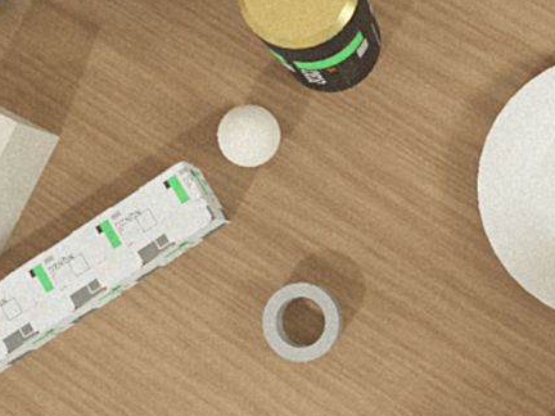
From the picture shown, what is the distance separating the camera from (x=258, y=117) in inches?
21.46

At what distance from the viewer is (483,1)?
554 mm

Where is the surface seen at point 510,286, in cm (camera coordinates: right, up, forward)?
(14.6, -5.0, 53.7)

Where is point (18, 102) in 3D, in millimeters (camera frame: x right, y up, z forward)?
(-180, 74, 620)

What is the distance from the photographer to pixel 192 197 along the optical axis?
550 millimetres

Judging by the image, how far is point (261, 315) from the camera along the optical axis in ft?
1.872

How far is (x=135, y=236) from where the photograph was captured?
556 millimetres

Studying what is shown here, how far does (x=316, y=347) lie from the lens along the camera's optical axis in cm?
54.2

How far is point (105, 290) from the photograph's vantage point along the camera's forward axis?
55.9 cm

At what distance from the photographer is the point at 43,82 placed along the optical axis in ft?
2.025

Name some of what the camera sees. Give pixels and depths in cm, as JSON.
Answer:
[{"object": "can", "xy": [311, 8], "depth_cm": 45.2}, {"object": "box", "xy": [85, 270], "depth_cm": 56.1}, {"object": "ball", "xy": [248, 135], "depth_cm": 54.1}]
